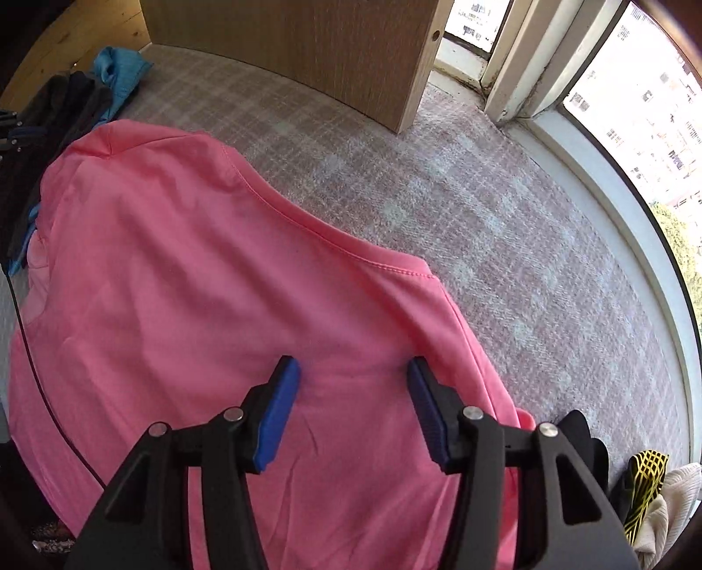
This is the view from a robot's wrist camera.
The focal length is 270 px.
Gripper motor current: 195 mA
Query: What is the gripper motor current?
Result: The gripper motor current is 195 mA.
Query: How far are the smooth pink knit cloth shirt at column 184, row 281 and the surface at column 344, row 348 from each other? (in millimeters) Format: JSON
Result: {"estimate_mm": 89}
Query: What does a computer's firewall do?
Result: A firewall filters network traffic to block unwanted connections.
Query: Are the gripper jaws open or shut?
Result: The gripper jaws are open.
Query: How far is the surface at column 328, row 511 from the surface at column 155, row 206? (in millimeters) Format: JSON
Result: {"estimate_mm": 199}
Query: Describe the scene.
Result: A two-fingered gripper is in front of a large pink piece of fabric that fills much of the view. Behind it are a patterned greyish surface, a wooden panel and a window with buildings outside. Other dark and light items sit near the lower right corner.
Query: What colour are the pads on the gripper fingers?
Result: Blue
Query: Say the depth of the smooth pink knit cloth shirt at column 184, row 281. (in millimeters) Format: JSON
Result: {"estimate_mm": 121}
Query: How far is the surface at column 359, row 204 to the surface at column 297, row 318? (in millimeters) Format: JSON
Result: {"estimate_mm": 67}
